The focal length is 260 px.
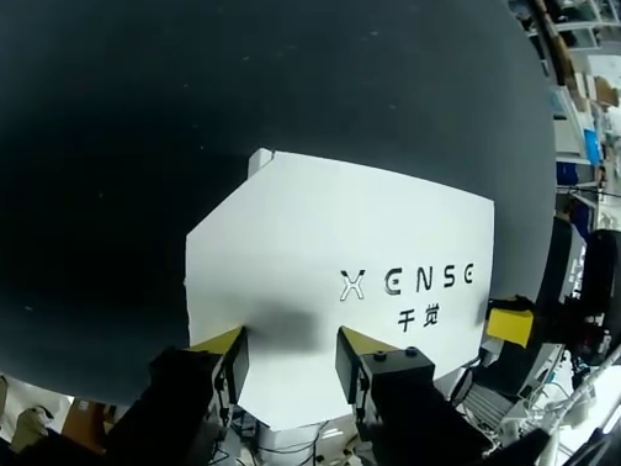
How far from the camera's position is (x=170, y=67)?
0.117m

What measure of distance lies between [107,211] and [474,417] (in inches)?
81.93

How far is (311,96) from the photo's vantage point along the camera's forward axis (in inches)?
6.08

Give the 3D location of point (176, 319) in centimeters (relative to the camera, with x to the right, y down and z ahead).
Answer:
(-8.4, 5.5, 14.2)

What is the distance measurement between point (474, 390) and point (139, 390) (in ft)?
6.366

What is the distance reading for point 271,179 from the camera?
0.118 metres

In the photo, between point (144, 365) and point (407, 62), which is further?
point (407, 62)

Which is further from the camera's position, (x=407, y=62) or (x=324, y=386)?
(x=407, y=62)

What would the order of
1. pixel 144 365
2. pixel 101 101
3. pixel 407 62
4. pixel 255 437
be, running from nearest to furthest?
pixel 101 101
pixel 144 365
pixel 407 62
pixel 255 437

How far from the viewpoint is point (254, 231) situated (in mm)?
116

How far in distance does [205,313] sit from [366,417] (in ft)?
0.277

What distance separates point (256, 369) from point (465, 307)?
169 millimetres

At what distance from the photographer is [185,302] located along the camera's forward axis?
142 millimetres

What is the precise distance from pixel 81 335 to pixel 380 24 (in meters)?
0.337

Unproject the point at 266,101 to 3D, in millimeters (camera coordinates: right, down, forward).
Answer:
(-26, -81, 144)

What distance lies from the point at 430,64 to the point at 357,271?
8.32 inches

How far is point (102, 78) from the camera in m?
0.099

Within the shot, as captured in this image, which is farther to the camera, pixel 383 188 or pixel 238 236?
pixel 383 188

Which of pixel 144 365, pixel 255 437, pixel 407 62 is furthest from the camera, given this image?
pixel 255 437

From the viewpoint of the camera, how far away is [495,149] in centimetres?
24.9

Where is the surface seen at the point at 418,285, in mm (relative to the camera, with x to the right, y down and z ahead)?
(71, 34, 157)

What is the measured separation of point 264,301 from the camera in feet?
0.392

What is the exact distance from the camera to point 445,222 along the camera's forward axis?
165 millimetres
